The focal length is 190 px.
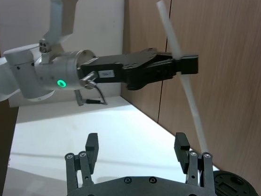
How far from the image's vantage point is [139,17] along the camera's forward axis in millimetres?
745

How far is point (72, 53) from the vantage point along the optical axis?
0.288 metres

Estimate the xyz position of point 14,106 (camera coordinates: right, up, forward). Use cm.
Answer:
(-50.6, -3.8, 78.5)

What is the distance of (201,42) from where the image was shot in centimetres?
49.5

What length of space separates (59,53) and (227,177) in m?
0.349

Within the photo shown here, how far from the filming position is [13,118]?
2.874ft

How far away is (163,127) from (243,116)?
1.007ft

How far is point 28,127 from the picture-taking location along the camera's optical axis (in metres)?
0.603

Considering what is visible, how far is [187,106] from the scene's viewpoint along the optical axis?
569 millimetres

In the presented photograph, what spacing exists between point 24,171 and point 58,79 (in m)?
0.268

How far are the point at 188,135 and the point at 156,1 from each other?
0.456 meters

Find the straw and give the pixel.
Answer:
(190, 104)

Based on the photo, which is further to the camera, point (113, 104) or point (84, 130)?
point (113, 104)

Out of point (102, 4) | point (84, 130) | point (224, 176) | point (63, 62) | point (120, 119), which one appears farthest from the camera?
point (102, 4)

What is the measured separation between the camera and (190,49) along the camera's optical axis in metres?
0.532

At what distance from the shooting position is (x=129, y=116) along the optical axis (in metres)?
0.758

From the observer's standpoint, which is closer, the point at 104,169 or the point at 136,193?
the point at 136,193

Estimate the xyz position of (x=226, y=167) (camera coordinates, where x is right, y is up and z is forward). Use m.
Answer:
(0.243, -0.176, 0.473)
